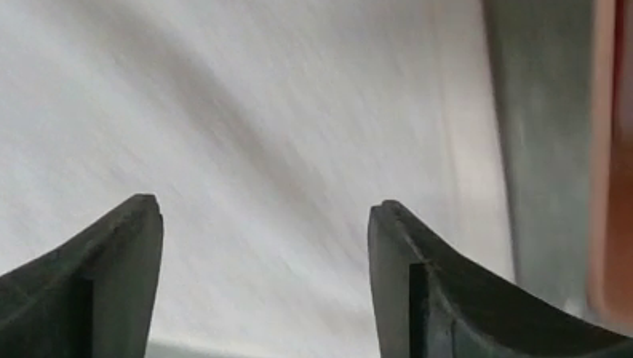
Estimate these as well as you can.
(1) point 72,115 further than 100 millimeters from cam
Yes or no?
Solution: yes
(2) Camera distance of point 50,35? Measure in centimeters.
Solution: 23.9 centimeters
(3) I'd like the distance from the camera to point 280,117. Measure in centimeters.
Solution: 21.6 centimeters
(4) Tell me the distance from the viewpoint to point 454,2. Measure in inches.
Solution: 7.4 inches
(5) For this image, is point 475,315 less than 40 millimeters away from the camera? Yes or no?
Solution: no
